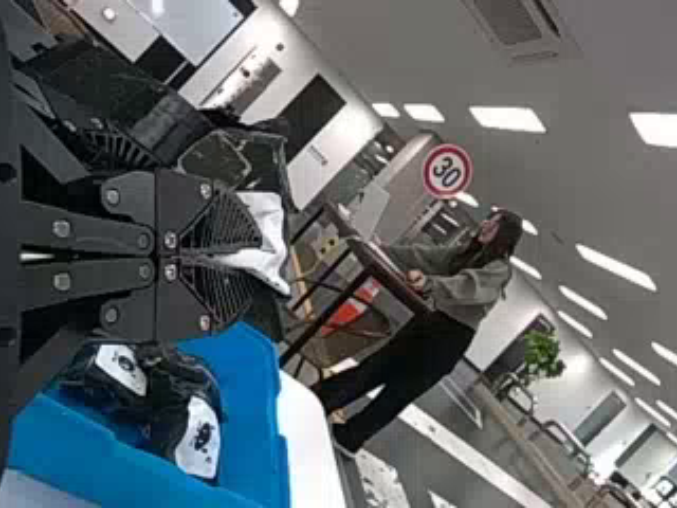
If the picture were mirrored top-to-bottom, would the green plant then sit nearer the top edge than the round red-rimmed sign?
yes
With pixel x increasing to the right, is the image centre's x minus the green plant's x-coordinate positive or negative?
negative
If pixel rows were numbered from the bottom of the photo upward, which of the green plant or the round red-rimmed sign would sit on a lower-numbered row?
the green plant
